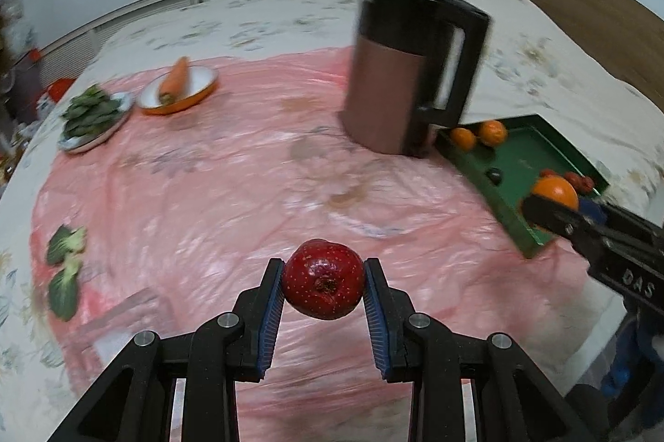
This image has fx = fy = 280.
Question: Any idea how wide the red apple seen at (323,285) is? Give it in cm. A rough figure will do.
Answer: 3cm

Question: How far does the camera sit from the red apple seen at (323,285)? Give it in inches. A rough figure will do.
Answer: 4in

